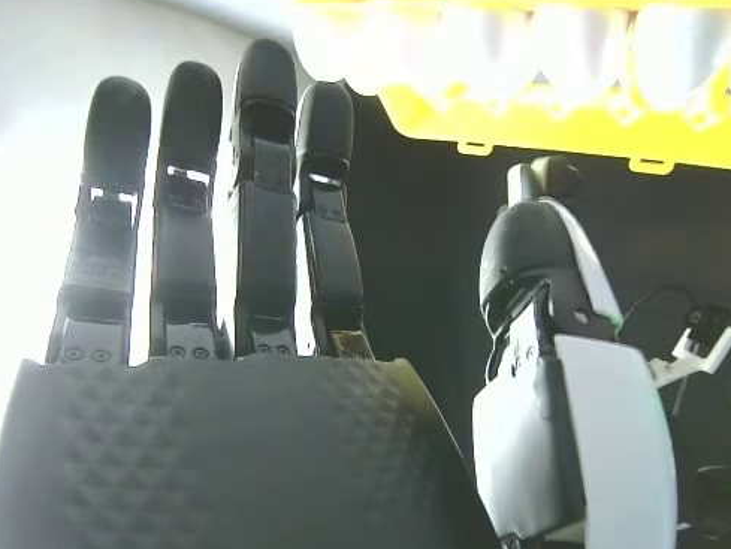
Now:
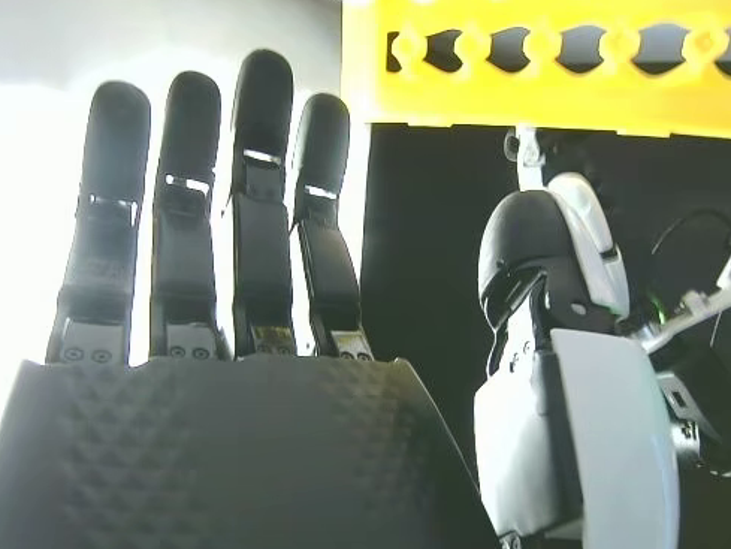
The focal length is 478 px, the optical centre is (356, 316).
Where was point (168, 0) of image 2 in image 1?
[125, 42]
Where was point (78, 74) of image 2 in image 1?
[20, 119]
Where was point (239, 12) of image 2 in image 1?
[203, 56]
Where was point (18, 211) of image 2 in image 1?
out of view
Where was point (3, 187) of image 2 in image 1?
out of view
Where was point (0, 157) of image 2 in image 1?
out of view
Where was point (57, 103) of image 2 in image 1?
out of view
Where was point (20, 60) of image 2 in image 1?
out of view
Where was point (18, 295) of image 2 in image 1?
out of view
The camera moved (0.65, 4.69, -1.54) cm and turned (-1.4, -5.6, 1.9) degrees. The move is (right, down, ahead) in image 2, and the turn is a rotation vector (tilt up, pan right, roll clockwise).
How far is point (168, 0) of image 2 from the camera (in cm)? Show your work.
In image 1: (125, 42)
Lens distortion: too large to triangulate
Depth ≈ 38.5 cm
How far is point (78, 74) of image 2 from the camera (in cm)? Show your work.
In image 1: (20, 119)
Lens distortion: too large to triangulate
Depth ≈ 34.5 cm
